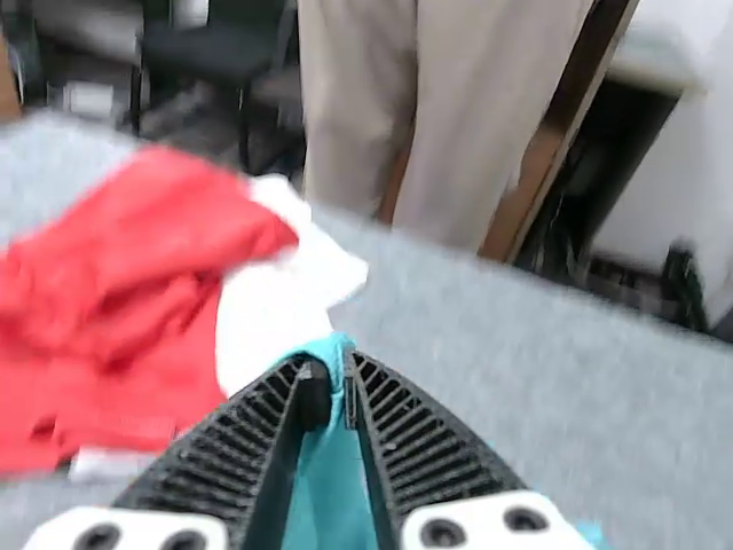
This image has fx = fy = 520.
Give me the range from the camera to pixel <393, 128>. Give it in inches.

25.4 in

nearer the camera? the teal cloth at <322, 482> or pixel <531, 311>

the teal cloth at <322, 482>

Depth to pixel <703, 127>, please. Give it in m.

1.073 m

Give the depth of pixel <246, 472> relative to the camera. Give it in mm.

88 mm

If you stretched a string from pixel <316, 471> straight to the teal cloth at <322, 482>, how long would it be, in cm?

0.4 cm

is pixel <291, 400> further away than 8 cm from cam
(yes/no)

yes

